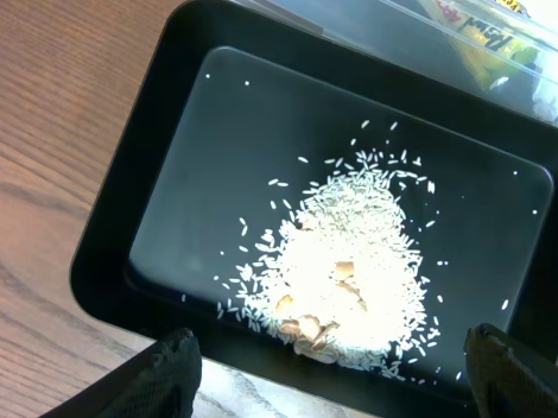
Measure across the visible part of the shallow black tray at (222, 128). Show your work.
True size ≈ 18.8 cm
Edge pixels: (286, 384), (405, 71)
Size in the image = sqrt((405 - 286)^2 + (384 - 71)^2) = 335 px
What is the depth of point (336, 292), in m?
0.242
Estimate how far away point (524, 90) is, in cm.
23.0
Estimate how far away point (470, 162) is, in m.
0.254
